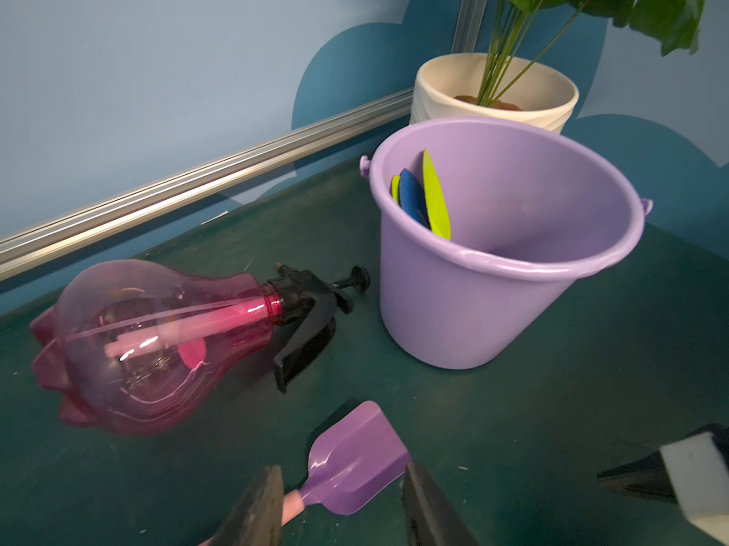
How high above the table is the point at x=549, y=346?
0 inches

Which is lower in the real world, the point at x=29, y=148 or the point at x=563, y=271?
the point at x=29, y=148

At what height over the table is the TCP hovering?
8 inches

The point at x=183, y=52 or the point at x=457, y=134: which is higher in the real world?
the point at x=183, y=52

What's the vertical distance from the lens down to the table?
12 inches

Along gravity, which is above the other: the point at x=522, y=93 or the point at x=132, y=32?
the point at x=132, y=32

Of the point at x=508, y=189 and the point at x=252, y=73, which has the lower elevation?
the point at x=508, y=189

